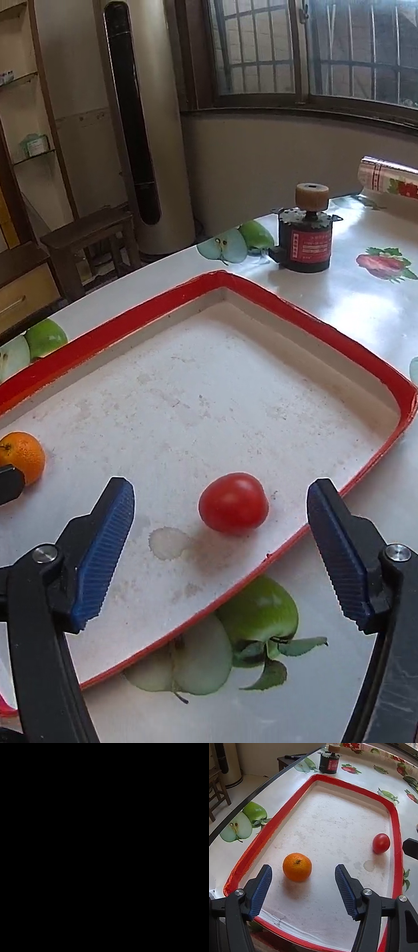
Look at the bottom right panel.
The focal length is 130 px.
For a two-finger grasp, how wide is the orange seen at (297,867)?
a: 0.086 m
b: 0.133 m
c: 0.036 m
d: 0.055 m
c
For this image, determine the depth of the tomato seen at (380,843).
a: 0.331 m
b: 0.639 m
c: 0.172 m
c
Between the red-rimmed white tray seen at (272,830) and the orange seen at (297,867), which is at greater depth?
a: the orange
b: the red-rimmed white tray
b
